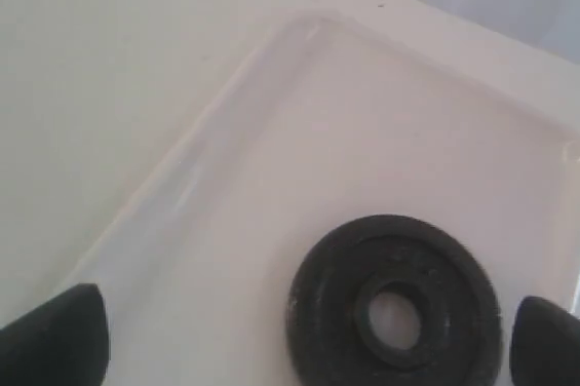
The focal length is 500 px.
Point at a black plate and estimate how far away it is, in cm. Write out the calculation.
Location: (452, 332)
Endpoints: (288, 319), (500, 341)
Size in pixels = √((500 - 288)² + (341 - 319)²) = 213 px
Actual size ≈ 8.9 cm
Depth = focal length × actual size / size in pixels = 500 × 8.9 / 213 = 20.9 cm
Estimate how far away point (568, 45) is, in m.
0.393
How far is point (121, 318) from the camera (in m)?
0.207
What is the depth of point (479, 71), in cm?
31.1
